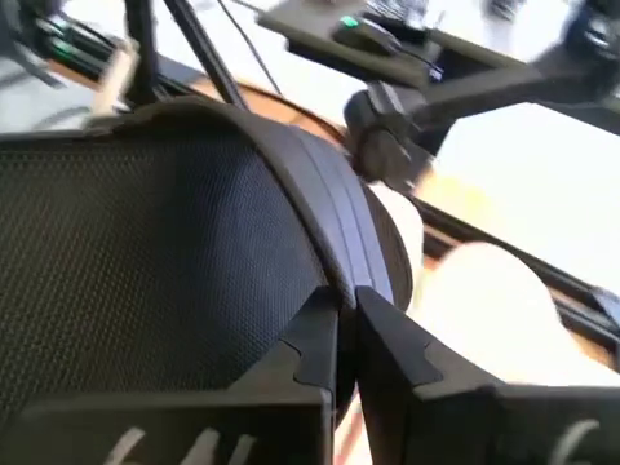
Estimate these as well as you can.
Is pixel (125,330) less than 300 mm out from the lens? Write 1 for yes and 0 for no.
1
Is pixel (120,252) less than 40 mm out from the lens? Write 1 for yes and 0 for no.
0
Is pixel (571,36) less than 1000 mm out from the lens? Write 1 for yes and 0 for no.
1
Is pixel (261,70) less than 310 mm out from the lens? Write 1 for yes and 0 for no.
0
